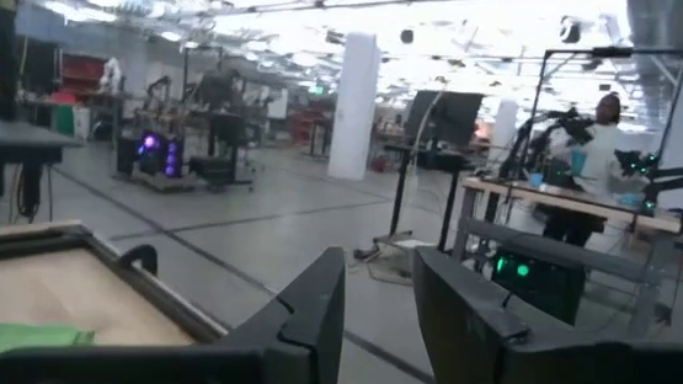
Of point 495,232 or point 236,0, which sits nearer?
point 495,232

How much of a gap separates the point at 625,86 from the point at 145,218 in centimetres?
406.7

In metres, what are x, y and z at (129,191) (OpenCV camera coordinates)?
(-2.192, -0.007, 4.094)

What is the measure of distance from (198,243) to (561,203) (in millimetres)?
2525

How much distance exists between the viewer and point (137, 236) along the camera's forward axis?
2961 millimetres

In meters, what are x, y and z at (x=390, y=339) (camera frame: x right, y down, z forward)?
(0.263, 0.789, 2.140)

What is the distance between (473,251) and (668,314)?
159.7cm

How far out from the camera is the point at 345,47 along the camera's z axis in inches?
219.65

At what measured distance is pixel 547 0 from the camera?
4409 millimetres

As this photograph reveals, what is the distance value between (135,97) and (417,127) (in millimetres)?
3656

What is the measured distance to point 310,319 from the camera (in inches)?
2.61

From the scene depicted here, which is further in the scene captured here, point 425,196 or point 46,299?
point 425,196

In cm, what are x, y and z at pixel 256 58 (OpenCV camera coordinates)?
(-118.6, -186.2, 554.1)

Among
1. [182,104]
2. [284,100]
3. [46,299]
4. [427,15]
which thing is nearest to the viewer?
[46,299]

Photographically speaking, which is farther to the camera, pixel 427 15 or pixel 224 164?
pixel 427 15

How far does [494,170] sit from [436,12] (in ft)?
9.584

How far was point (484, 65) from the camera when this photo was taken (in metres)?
5.012

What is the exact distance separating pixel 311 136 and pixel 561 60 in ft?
11.660

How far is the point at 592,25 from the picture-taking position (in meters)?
4.282

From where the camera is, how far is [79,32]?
4.601 m

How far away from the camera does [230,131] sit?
4.585 meters

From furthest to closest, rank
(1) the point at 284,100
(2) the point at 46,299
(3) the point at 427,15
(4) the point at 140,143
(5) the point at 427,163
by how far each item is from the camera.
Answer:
(1) the point at 284,100, (3) the point at 427,15, (4) the point at 140,143, (5) the point at 427,163, (2) the point at 46,299

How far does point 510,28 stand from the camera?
15.711 ft
